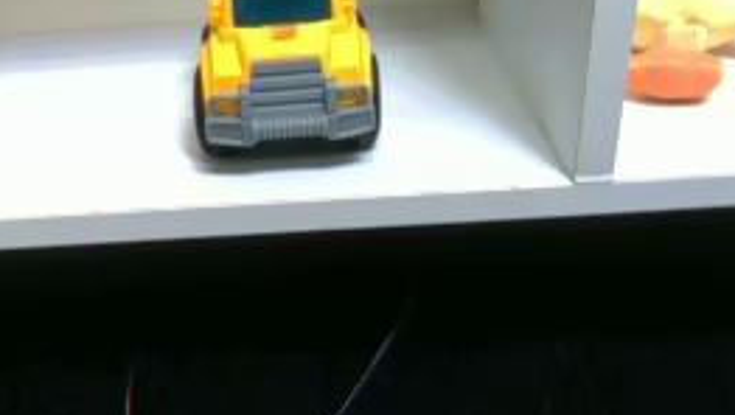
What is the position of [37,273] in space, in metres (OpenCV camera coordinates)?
(-0.169, 0.033, 0.447)

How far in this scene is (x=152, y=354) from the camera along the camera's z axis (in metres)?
0.384

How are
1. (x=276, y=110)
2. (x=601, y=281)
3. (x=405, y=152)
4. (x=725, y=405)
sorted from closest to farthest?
(x=276, y=110) < (x=405, y=152) < (x=725, y=405) < (x=601, y=281)

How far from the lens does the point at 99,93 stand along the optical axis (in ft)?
1.261

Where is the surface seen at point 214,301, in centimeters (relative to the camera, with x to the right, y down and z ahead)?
(-7.2, 4.4, 42.1)

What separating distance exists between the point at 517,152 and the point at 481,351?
10.2cm

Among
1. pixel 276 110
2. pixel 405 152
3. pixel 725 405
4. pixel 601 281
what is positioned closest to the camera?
pixel 276 110

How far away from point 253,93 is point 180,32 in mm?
180

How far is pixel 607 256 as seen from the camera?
0.456m

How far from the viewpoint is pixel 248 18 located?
0.303m

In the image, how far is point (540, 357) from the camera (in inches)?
15.07

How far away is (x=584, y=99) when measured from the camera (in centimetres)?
29.2

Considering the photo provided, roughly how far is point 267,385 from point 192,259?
114mm

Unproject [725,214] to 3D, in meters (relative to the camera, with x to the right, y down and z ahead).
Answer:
(0.178, 0.005, 0.489)

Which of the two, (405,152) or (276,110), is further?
(405,152)

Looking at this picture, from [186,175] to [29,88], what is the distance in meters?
0.124

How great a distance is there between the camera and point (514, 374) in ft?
1.222

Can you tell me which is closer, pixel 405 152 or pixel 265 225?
pixel 265 225

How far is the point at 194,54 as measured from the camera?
1.392 feet

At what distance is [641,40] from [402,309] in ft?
0.485

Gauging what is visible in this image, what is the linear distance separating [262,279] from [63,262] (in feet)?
0.353

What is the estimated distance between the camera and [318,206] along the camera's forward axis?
0.974 feet

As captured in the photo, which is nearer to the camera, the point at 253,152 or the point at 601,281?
the point at 253,152
